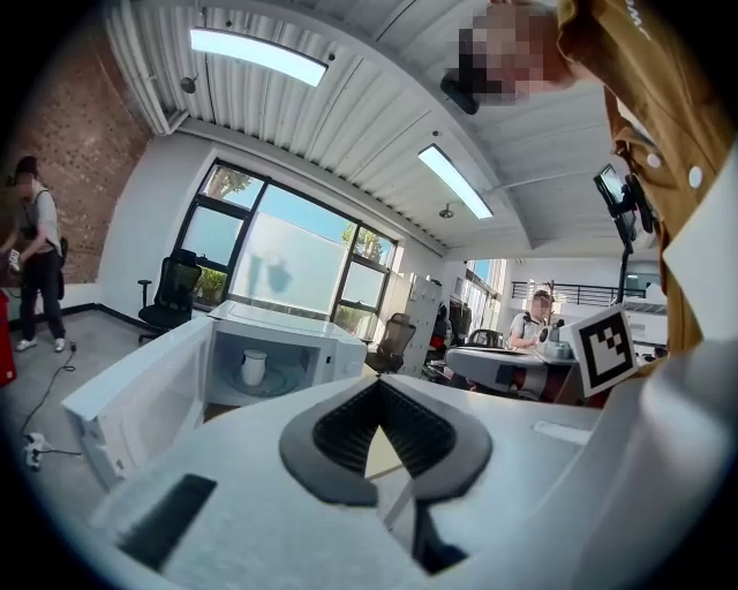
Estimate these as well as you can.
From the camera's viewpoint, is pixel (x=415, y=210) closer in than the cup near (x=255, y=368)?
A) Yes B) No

B)

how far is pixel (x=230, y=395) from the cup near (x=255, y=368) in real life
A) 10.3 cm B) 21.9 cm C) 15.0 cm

A)

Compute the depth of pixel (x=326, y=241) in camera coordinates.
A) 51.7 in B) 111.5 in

B)

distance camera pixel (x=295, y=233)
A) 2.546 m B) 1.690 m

A)

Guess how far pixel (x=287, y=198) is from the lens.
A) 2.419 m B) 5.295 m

A)

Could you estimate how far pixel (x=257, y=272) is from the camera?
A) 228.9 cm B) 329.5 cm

A)

